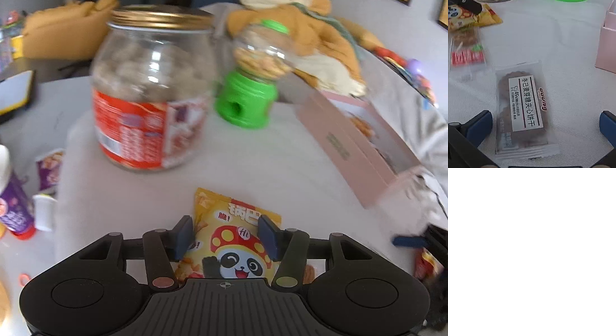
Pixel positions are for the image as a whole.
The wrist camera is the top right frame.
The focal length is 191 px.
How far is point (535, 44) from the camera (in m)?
0.238
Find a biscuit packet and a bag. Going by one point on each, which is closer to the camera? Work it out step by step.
Biscuit packet: at (523, 108), depth ≈ 16.4 cm
Bag: at (466, 15), depth ≈ 25.6 cm
Depths: 16.4 < 25.6
Closer to the camera: biscuit packet
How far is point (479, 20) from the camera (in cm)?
27.1
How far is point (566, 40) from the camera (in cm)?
24.4
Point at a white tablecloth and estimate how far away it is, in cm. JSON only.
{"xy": [563, 39], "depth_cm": 24.4}
